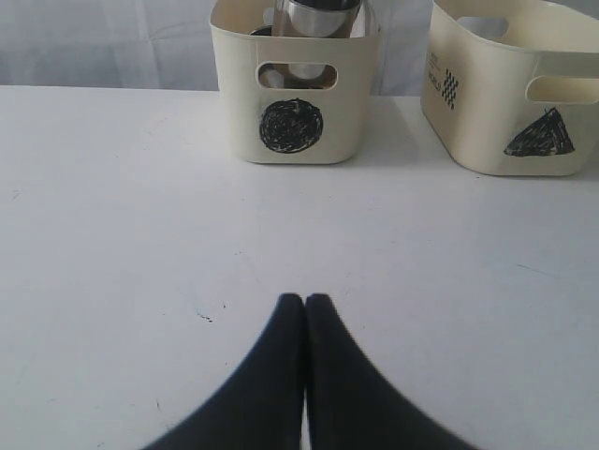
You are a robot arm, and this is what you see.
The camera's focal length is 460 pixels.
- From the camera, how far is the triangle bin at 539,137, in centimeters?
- From where the picture was taken, the triangle bin at 539,137 is about 47.9cm away.
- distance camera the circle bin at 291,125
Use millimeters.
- The circle bin at 291,125 has a depth from the camera of 483mm.
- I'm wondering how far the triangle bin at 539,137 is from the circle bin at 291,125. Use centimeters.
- Measured point to point, the circle bin at 291,125 and the triangle bin at 539,137 are 25.6cm apart.
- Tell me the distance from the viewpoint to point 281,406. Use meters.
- From where the picture was taken, point 281,406 is about 0.070m away.
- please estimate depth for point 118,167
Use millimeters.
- The estimated depth of point 118,167 from the camera is 505mm.
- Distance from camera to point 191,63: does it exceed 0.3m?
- yes
